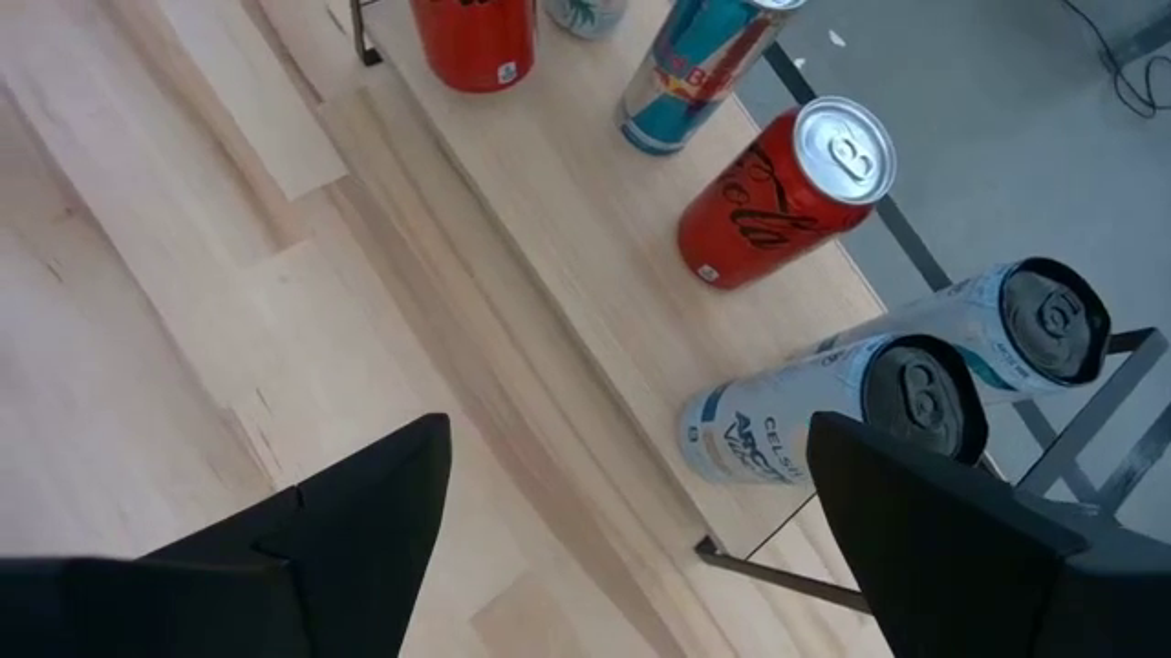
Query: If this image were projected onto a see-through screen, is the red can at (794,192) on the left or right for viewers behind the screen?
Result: left
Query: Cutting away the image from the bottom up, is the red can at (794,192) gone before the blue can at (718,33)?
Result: yes
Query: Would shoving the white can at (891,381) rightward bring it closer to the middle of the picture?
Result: no
